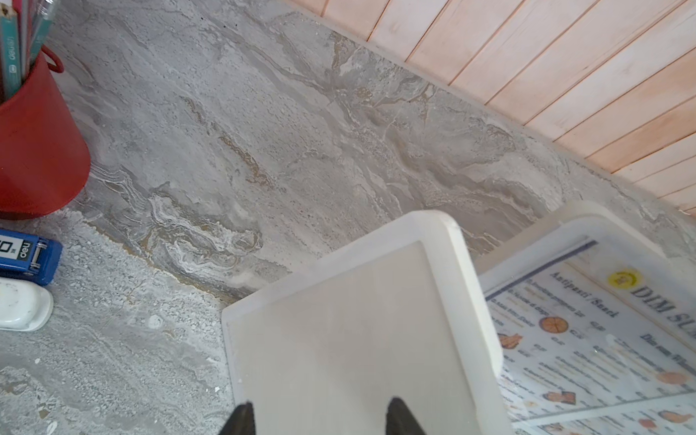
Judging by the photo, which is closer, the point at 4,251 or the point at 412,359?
the point at 412,359

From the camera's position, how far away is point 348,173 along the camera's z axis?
372mm

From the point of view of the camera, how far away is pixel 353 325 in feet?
0.503

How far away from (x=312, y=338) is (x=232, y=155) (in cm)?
20.9

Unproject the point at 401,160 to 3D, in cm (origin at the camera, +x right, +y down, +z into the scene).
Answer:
(6.1, -6.3, 40.8)

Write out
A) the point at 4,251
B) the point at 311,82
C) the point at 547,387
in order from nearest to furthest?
the point at 4,251 < the point at 547,387 < the point at 311,82

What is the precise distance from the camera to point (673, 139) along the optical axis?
54.7cm

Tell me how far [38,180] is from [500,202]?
47.3 centimetres

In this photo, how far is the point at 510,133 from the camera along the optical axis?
1.674 ft

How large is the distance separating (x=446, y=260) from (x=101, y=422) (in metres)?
0.260

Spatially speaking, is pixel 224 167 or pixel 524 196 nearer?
pixel 224 167

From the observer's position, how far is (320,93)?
39.1 centimetres

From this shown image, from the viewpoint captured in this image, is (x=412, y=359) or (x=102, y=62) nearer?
(x=412, y=359)

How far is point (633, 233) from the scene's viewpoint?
6.46 inches

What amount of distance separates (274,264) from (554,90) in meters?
0.460

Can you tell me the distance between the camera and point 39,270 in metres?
0.217

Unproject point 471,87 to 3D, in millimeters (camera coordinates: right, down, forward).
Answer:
(180, -180, 516)

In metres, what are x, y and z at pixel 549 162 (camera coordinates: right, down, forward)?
(0.294, -0.075, 0.525)

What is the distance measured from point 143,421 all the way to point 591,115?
0.653m

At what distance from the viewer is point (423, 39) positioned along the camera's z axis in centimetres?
46.3

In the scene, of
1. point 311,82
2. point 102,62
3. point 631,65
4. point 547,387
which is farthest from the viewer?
point 631,65

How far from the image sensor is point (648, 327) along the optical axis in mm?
196

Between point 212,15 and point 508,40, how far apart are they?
366mm
